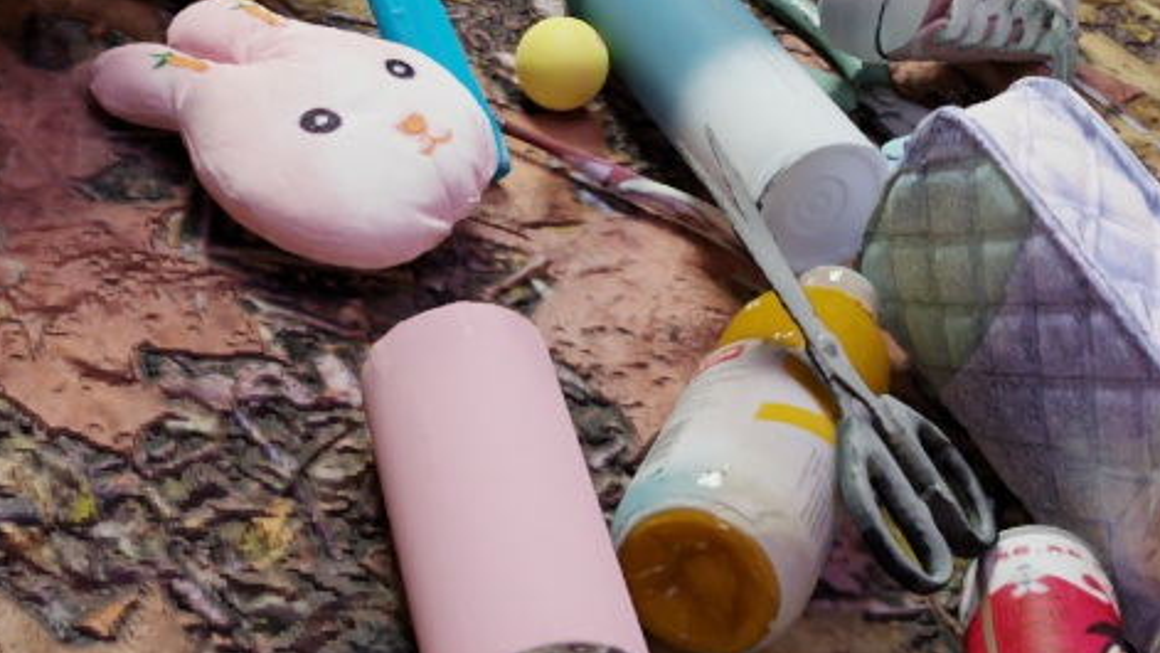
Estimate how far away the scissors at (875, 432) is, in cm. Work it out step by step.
Opposite edges: (683, 149), (958, 560)
Actual size across the view ≈ 16.6 cm
Size in pixels = √((958 − 683)² + (560 − 149)²) = 495 px
Focal length ≈ 2260 px
Distance = focal length × actual size ÷ size in pixels = 2260 × 16.6 ÷ 495 = 75.8 cm
